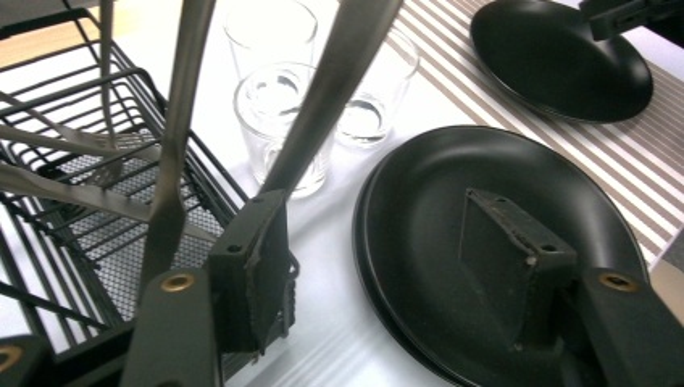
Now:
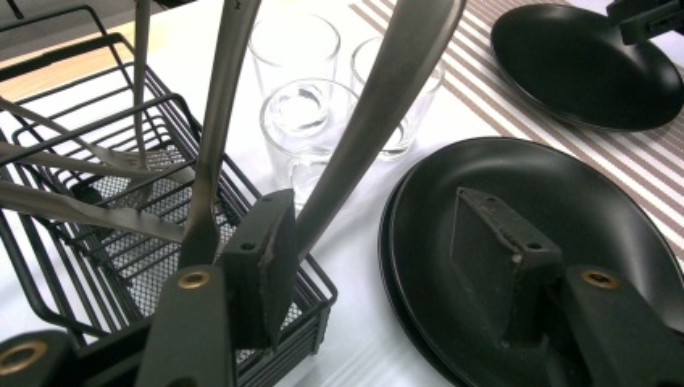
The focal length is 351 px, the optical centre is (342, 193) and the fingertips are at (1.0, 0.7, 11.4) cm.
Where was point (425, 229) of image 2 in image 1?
[398, 215]
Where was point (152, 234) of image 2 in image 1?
[119, 213]
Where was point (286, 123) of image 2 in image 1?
[264, 110]
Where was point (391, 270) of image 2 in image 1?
[364, 254]
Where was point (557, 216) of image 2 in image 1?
[528, 204]
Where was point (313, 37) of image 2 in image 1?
[290, 19]
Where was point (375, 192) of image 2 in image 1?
[351, 179]
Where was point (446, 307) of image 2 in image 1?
[417, 290]
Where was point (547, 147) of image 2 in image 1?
[520, 136]
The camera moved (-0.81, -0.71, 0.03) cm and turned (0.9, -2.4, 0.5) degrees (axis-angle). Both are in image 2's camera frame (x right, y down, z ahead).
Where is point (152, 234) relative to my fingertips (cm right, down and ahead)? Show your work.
In image 1: (119, 213)
Lens distortion: small
Without the rotation = (119, 213) rotated by (-0.9, 2.4, -0.5) degrees = (139, 220)
Shift in y = 220 − 234 = -14 px
Pixels from centre = 220 − 193 = 27 px
Depth = (focal length × move down − pixels from centre × move ahead) ÷ shift = (351 × (-0.71) − 27 × 0.03) ÷ (-14) = (-249.21 − 0.81) ÷ (-14) = -250.02 ÷ (-14) = 17.9 cm
Right of the camera = (x − centre x) × depth ÷ focal length = (152 − 342) × 17.9 ÷ 351 = -9.7 cm
Down from the camera = (y − centre y) × depth ÷ focal length = (234 − 193) × 17.9 ÷ 351 = 2.1 cm
Offset = (right, down, depth) − fingertips = (-9.7, 2.1, 17.9) − (1.0, 0.7, 11.4) = (-10.7, 1.4, 6.5) cm
Is that point where the fingertips would close? no
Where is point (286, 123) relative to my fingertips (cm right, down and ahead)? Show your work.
In image 1: (264, 110)
Lens distortion: small
Without the rotation = (264, 110) rotated by (-0.9, 2.4, -0.5) degrees = (279, 117)
Shift in x = 279 − 286 = -7 px, too small to triangulate
Depth by eye ≈ 27.5 cm
Right of the camera = (x − centre x) × depth ÷ focal length = (286 − 342) × 27.5 ÷ 351 = -4.4 cm
Down from the camera = (y − centre y) × depth ÷ focal length = (123 − 193) × 27.5 ÷ 351 = -5.5 cm
Offset = (right, down, depth) − fingertips = (-4.4, -5.5, 27.5) − (1.0, 0.7, 11.4) = (-5.4, -6.2, 16.1) cm
Is that point where the fingertips would close? no
